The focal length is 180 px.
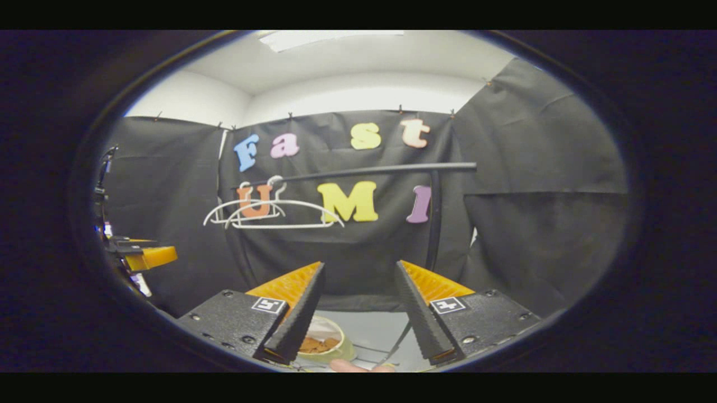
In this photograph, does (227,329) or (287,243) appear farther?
(287,243)

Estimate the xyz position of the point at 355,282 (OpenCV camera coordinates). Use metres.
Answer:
(0.018, 0.530, 1.292)

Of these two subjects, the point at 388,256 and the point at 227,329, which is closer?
the point at 227,329

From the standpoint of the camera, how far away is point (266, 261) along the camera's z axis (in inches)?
46.48

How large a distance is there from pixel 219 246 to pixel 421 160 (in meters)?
1.533

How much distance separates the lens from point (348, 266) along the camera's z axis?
1.277 m

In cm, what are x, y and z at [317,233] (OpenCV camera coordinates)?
(-24.4, 11.0, 126.8)

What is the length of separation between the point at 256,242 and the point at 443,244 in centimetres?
126.6

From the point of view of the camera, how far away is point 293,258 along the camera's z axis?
125.5cm

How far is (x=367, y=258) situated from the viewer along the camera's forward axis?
124.2cm

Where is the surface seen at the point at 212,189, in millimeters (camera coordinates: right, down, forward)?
(-936, -223, 945)

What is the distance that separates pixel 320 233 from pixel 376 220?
1.312 ft

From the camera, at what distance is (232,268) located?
1.044 metres

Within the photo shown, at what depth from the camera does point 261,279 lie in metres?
1.165

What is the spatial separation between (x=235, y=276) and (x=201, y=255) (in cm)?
30.4

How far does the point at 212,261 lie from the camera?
96.6 cm

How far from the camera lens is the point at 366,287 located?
50.69 inches

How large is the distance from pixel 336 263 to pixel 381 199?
0.603 metres

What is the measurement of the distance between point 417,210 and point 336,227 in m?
0.548

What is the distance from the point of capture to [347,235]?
124.3cm
